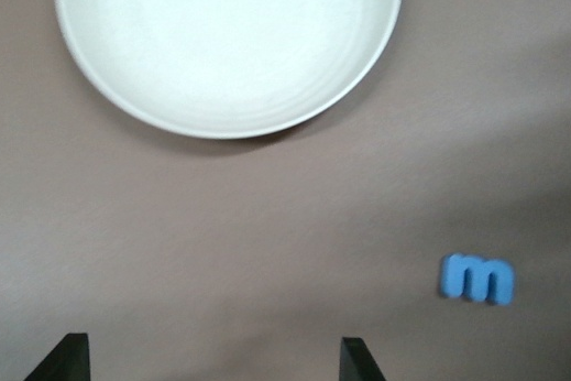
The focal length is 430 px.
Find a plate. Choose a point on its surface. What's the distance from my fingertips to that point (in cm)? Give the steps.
Where the fingertips would meet: pixel (215, 357), depth ≈ 16.4 cm
Plate: pixel (218, 32), depth ≈ 26.5 cm
Ahead = object depth - fingertip depth = 26.5 - 16.4 = 10.1 cm
Right of the fingertips ≈ -0.4 cm
Down from the fingertips ≈ -16.4 cm
Straight-line distance = √(ahead² + right² + down²) = √(10.1² + (-0.4)² + (-16.4)²) = 19.3 cm
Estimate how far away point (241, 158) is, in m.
0.258
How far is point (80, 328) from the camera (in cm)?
24.7
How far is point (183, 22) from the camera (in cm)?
26.6
